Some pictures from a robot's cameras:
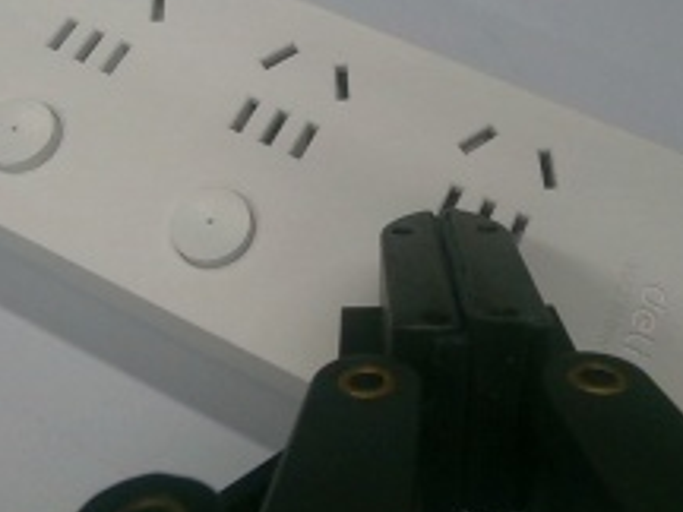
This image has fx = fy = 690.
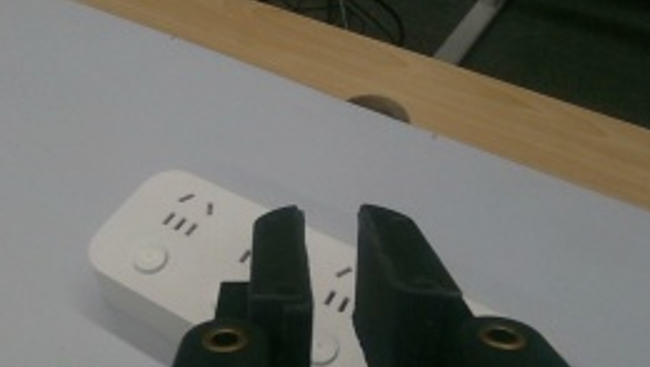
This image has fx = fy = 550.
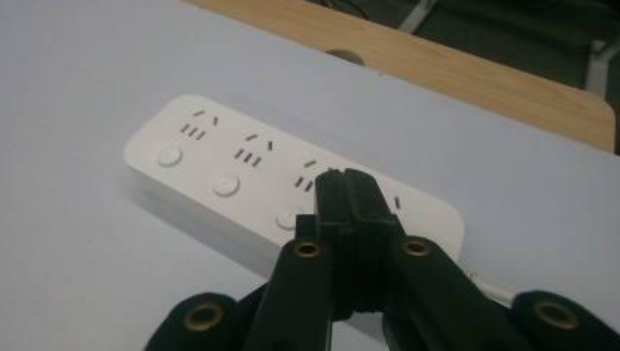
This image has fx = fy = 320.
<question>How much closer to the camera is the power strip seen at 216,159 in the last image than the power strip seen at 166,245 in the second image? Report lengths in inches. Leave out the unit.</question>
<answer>1.7</answer>
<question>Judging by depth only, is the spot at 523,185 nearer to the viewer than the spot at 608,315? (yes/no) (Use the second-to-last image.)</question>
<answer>no</answer>
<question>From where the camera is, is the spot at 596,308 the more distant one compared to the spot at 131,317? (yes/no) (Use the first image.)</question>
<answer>no</answer>
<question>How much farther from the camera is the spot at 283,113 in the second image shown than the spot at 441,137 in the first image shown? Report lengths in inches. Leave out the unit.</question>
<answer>8.6</answer>
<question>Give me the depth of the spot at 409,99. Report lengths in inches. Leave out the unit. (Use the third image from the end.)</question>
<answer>5.0</answer>
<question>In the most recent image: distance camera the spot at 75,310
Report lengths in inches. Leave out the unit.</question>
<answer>6.9</answer>
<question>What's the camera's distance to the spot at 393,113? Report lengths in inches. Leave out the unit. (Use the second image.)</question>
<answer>14.8</answer>
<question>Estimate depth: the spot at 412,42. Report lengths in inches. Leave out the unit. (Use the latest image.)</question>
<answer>13.3</answer>
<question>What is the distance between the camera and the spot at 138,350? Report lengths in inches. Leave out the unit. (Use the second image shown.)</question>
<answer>9.2</answer>
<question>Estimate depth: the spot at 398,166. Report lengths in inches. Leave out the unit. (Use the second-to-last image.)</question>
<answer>12.7</answer>
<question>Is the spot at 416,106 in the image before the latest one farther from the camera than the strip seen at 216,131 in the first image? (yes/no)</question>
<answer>yes</answer>
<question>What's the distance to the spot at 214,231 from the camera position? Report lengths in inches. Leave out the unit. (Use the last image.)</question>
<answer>7.9</answer>
